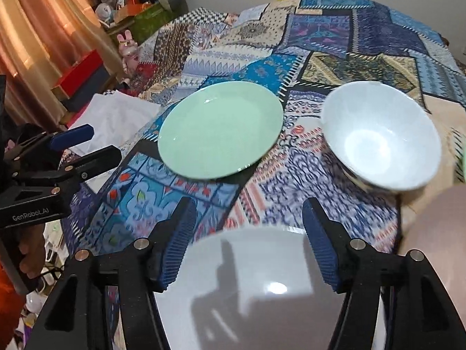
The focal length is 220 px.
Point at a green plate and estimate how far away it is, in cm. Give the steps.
Position in the image: (219, 130)
Endpoints: (158, 150), (282, 109)
Size in the image = √((282 − 158)² + (150 − 109)²) = 131 px
Real size ≈ 18.4 cm
Distance = focal length × real size / size in the image = 220 × 18.4 / 131 = 30.9 cm
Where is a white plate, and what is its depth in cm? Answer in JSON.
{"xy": [249, 301], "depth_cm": 15.1}
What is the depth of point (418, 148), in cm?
18.5
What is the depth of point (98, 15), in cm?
116.0
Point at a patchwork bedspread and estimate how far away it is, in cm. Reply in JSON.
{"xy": [301, 48], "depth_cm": 40.4}
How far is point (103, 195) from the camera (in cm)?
26.8
